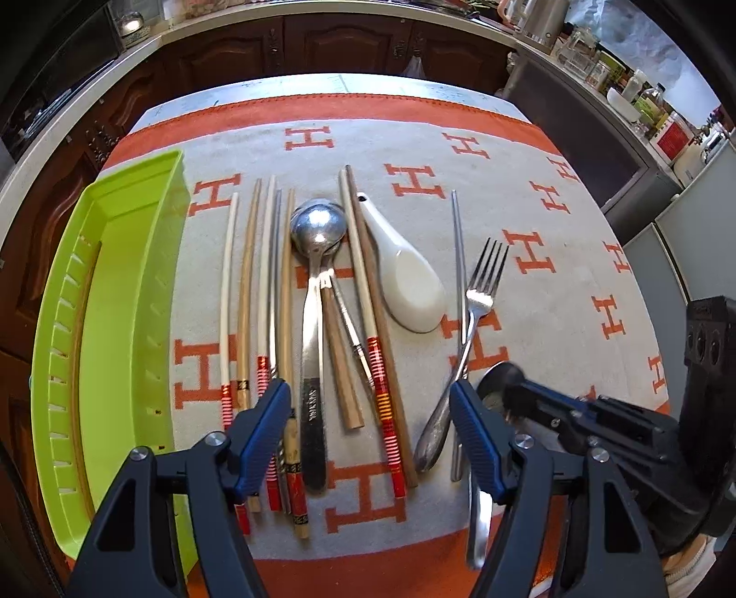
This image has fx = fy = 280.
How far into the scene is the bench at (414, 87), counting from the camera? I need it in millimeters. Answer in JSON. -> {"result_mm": 339}
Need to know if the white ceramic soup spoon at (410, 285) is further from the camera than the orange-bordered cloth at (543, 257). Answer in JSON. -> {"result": false}
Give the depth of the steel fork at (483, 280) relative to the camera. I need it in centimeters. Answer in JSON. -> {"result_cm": 20.1}
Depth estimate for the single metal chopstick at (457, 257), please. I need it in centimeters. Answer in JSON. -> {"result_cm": 20.5}
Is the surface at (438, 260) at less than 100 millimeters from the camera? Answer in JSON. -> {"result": false}
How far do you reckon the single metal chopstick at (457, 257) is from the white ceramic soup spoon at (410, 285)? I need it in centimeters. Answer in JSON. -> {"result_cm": 5.8}
